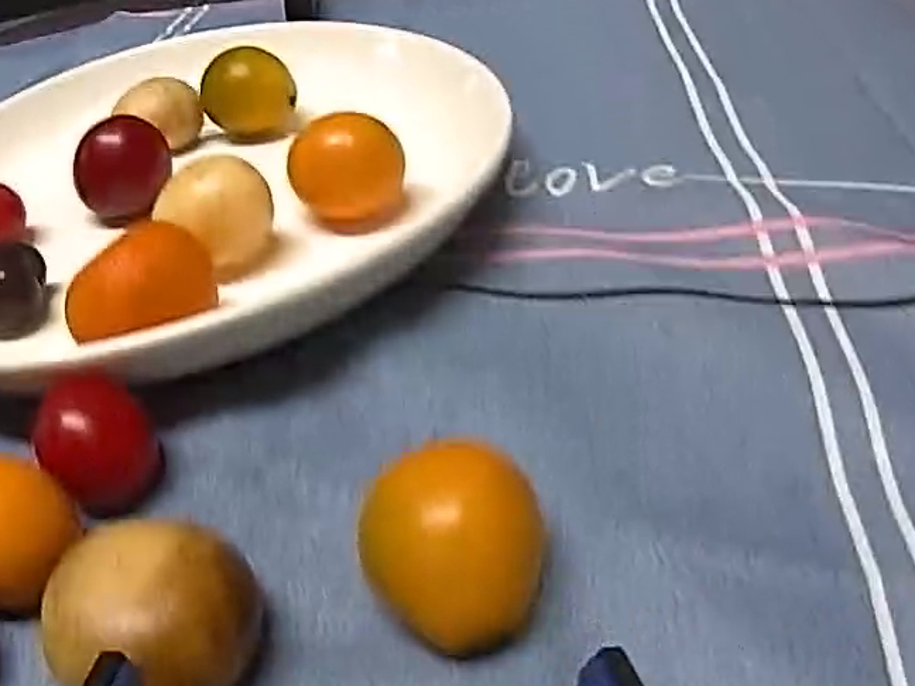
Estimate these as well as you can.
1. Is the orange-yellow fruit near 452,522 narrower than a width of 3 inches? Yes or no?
yes
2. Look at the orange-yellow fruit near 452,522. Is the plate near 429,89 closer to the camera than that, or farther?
farther
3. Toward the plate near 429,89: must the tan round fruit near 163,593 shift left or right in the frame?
right
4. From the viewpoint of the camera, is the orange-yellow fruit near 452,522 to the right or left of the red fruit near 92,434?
right
